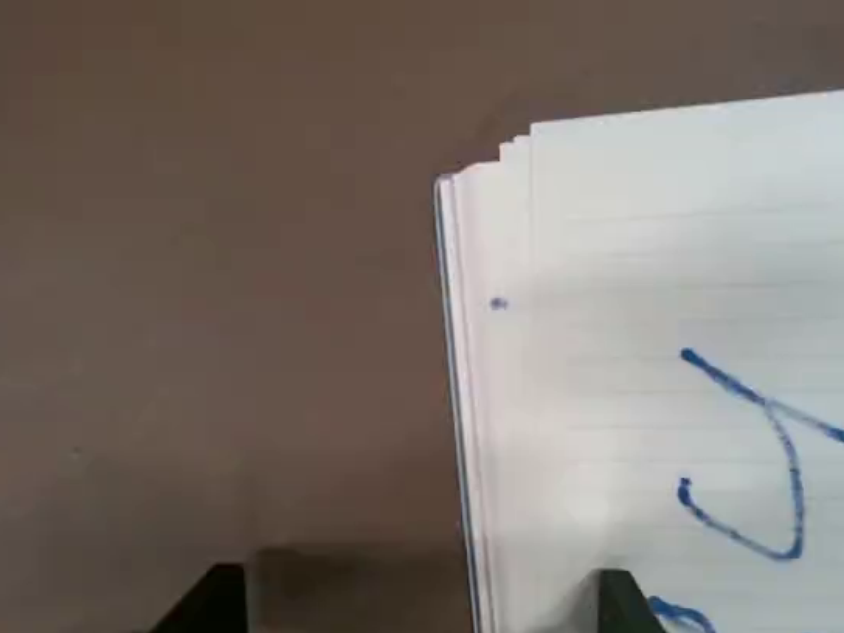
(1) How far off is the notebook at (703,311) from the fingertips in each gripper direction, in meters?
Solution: 0.065 m to the right, then 0.068 m up, then 0.010 m back
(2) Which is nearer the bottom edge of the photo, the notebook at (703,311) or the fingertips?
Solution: the fingertips
